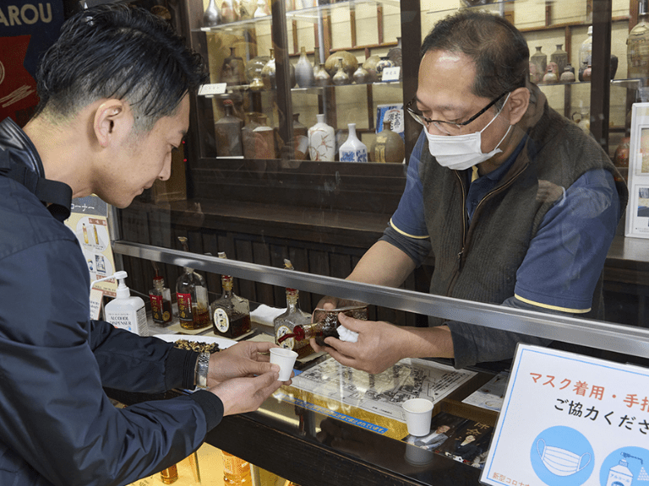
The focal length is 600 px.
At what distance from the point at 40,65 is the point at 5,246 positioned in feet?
1.30

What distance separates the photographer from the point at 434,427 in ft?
4.11

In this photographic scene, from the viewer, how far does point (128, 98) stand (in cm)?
99

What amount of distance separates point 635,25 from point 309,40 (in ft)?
2.73

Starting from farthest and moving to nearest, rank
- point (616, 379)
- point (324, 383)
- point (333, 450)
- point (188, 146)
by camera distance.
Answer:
1. point (188, 146)
2. point (324, 383)
3. point (333, 450)
4. point (616, 379)

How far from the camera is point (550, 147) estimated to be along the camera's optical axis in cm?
111

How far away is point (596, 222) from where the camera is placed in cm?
110

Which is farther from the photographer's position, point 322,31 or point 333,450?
point 322,31

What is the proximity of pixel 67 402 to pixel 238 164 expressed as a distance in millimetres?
1018

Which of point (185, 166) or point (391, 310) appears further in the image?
point (185, 166)

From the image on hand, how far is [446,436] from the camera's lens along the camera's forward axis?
3.99 feet

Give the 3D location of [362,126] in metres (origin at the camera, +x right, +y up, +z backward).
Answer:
(0.09, 0.28, -1.47)

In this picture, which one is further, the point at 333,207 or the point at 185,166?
the point at 185,166

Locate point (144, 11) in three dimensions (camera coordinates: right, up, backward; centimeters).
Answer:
(-32, 42, -106)

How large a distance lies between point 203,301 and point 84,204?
0.63m

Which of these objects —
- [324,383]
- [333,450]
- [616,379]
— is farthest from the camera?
[324,383]

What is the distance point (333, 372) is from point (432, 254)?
0.41m

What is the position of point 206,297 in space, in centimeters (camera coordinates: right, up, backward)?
(-39, -18, -199)

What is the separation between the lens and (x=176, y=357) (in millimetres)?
1419

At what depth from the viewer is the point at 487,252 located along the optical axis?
1.30 m

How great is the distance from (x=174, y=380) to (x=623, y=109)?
3.54ft

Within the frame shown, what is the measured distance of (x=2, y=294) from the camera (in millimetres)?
776

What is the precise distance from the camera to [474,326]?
130 centimetres
